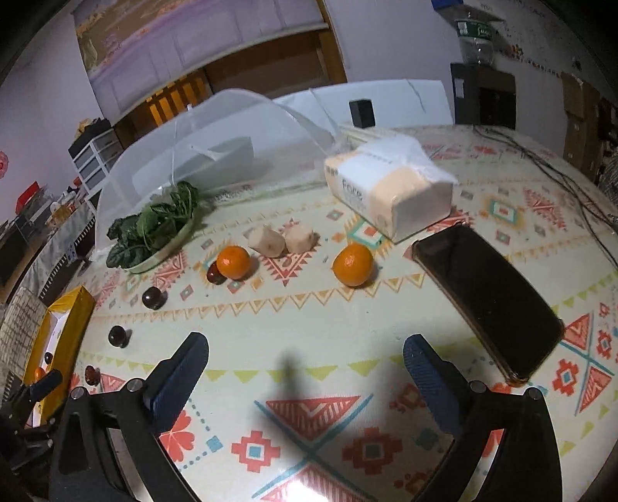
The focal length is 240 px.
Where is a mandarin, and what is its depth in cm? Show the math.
Position in the image: (233, 263)
Opposite edges: (221, 274), (246, 250)
Apparent size = √((246 - 221)² + (274 - 250)²) = 35 px
Physical size ≈ 3.6 cm
Distance = focal length · physical size / apparent size = 240 · 3.6 / 35 = 24.7 cm
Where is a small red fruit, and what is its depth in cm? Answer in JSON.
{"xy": [214, 275], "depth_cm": 24.8}
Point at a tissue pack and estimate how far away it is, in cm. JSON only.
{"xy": [390, 189], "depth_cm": 19.9}
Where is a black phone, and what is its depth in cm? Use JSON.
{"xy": [490, 301], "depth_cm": 14.2}
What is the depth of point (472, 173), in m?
0.29
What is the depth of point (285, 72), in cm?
103.3
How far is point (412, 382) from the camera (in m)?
0.14
